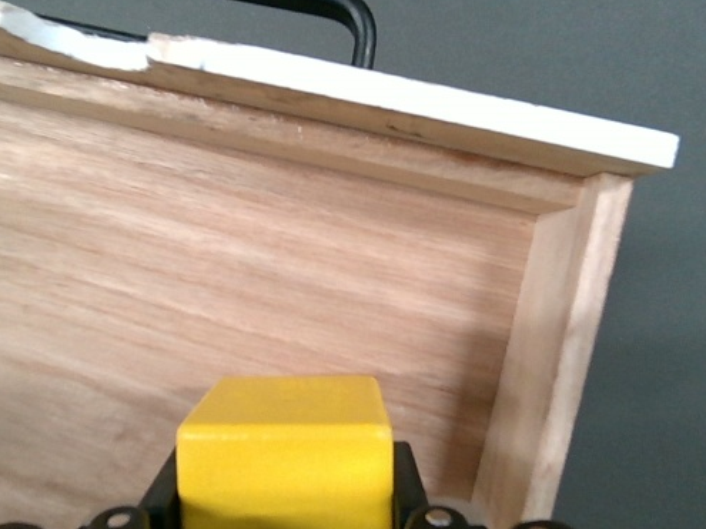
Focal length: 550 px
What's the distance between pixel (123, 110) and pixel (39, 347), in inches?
4.0
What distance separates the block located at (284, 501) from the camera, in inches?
4.7
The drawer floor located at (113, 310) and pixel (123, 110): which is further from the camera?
drawer floor located at (113, 310)
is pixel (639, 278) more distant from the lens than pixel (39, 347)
Yes.
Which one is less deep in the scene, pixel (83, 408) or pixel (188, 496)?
pixel (188, 496)
